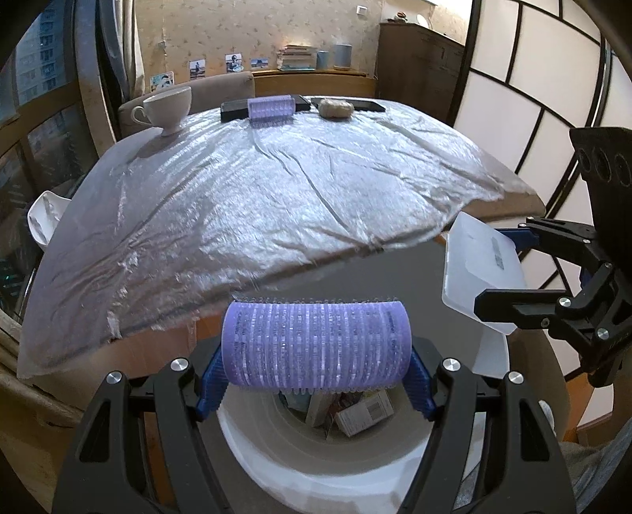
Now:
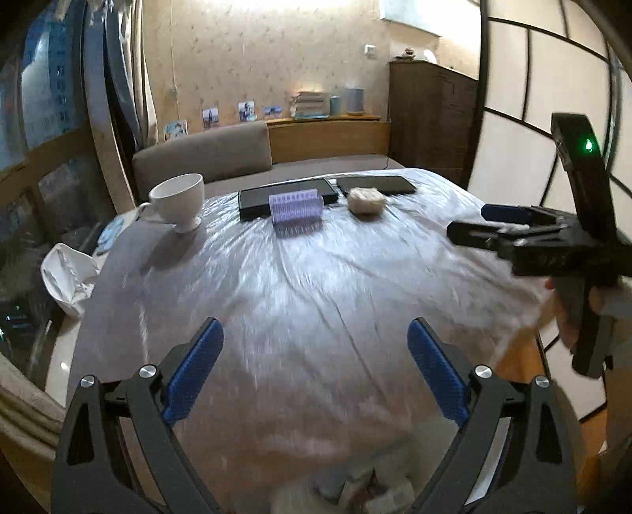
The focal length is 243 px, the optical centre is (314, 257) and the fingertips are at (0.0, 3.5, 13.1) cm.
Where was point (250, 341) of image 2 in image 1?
[217, 181]
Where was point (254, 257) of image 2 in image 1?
[230, 138]
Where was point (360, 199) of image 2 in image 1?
[329, 104]
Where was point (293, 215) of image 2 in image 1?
[268, 112]
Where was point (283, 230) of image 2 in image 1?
[257, 124]
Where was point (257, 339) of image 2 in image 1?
[223, 180]
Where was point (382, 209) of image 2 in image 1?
[350, 115]
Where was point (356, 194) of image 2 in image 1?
[326, 101]
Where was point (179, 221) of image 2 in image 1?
[165, 125]
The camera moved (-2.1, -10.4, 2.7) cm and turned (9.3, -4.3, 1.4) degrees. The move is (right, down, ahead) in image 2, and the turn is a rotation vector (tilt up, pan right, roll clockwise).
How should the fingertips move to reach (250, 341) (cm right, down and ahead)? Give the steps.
Same point in image 1: (217, 181)
Lens distortion: too large to triangulate
Depth by eye ≈ 19.2 cm
Right of the camera ≈ -5.4 cm
Down from the camera ≈ 7.0 cm
From the fingertips = (right, down, depth) − fingertips = (-5.4, 7.0, 19.2) − (0.0, 3.5, 13.1) = (-5.4, 3.5, 6.1) cm
If I closed now, would that point be between the fingertips? no
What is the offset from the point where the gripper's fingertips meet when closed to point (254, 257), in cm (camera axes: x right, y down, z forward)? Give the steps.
Same point in image 1: (230, 138)
Lens distortion: too large to triangulate
Depth by eye ≈ 27.6 cm
Right of the camera = (x − centre x) × depth / focal length = (254 − 314) × 27.6 / 243 = -6.8 cm
Down from the camera = (y − centre y) × depth / focal length = (257 − 257) × 27.6 / 243 = 0.0 cm
From the fingertips = (right, down, depth) − fingertips = (-6.8, 0.0, 27.6) − (0.0, 3.5, 13.1) = (-6.8, -3.5, 14.5) cm
If I closed now, would that point be between the fingertips? no
